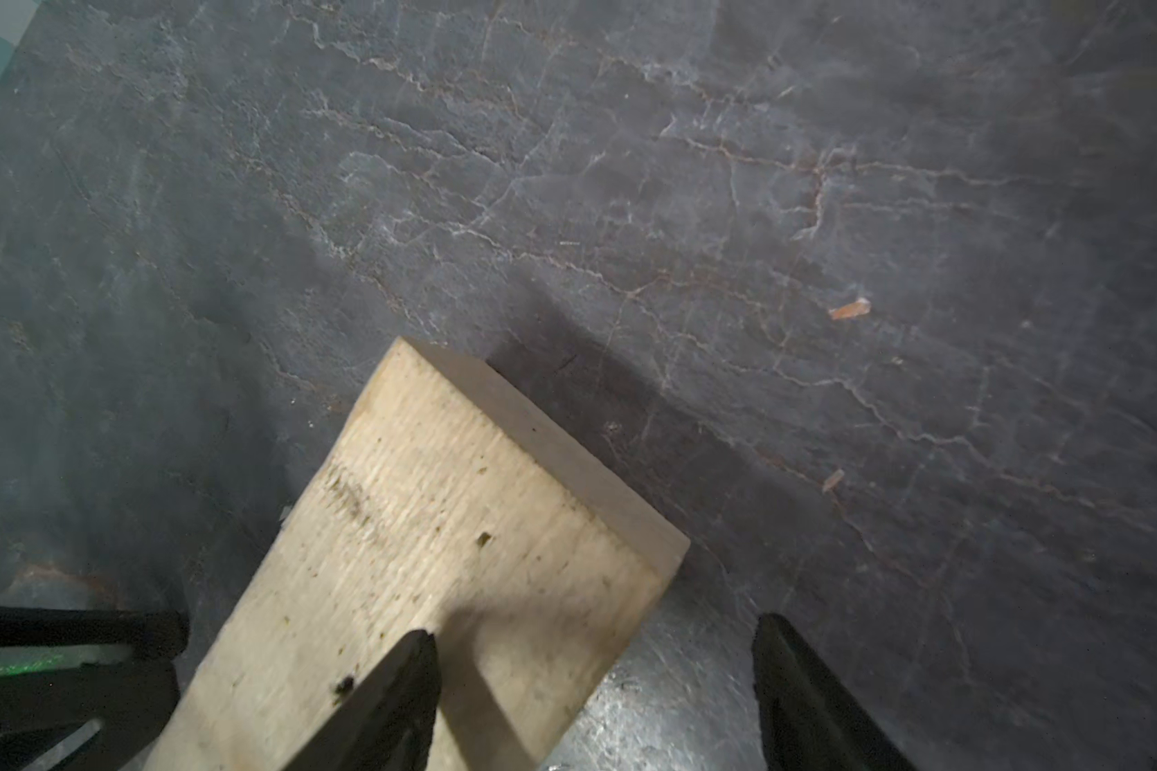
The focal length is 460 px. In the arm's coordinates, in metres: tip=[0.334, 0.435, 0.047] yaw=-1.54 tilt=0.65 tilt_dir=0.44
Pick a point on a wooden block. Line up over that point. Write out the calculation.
Wooden block: pixel (465, 529)
Where the gripper would land: (611, 671)
Offset right in the picture ≈ -0.026 m
Offset up in the picture ≈ 0.027 m
Picture right, in the arm's axes = (cos(yaw), sin(yaw)) = (cos(-1.54), sin(-1.54)) = (0.031, -1.000)
Picture up, in the arm's axes = (-sin(yaw), cos(yaw)) = (1.000, 0.031)
Move = offset right × picture right + offset up × picture up = -0.026 × (0.031, -1.000) + 0.027 × (1.000, 0.031) = (0.026, 0.027) m
Target = tip + move = (0.334, 0.435) + (0.026, 0.027) = (0.360, 0.462) m
Length of the move = √(0.026² + 0.027²) = 0.037 m
Lined up before moving (within 0.02 m)? 0.037 ≥ 0.02, so no
